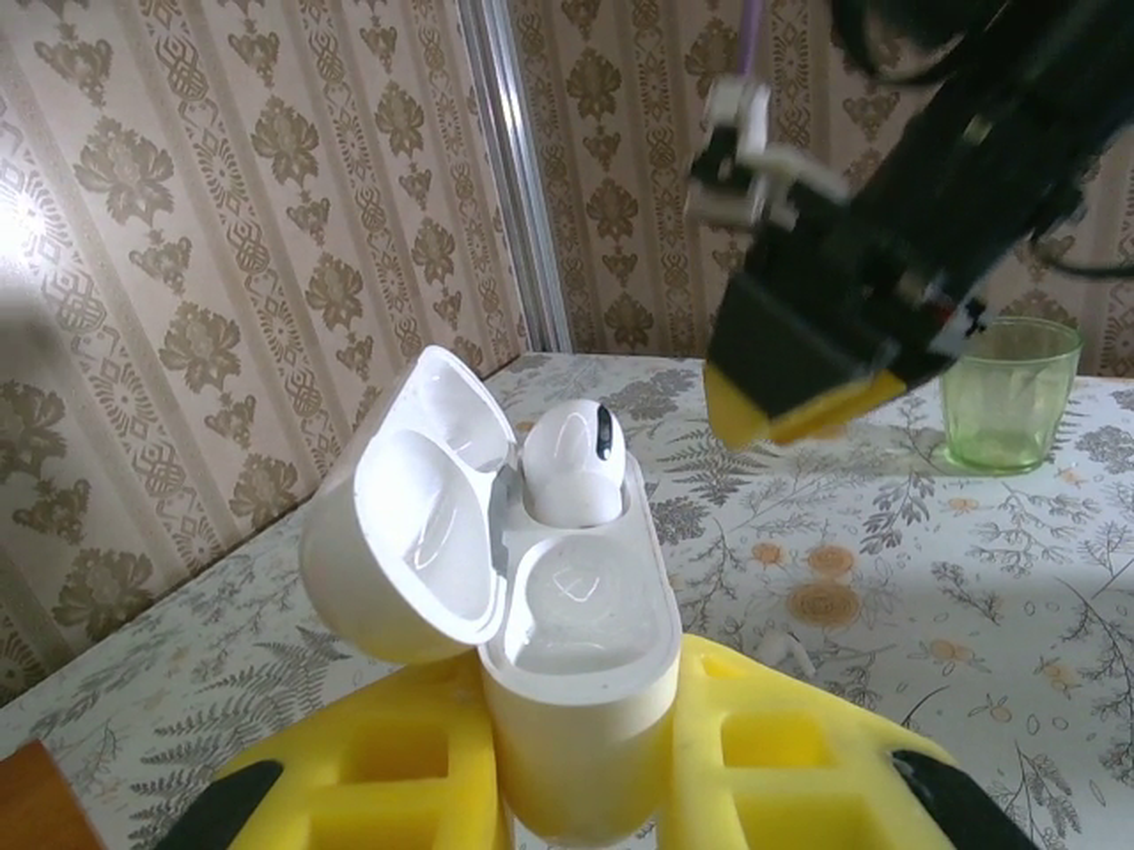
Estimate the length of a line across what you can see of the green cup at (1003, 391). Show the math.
Real span ≈ 11.0 cm
Opposite edges: (981, 468), (1026, 317)
Apparent span = √((1026 − 981)² + (468 − 317)²) = 158 px
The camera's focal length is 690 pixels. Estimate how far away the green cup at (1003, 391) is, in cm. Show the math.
Distance from the camera = focal length × real span ÷ apparent span = 690 × 11.0 ÷ 158 = 48.0 cm
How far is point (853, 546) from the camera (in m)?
0.44
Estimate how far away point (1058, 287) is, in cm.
60.5
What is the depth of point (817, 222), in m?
0.23
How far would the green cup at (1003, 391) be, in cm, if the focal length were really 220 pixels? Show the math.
Distance from the camera = focal length × real span ÷ apparent span = 220 × 11.0 ÷ 158 = 15.3 cm
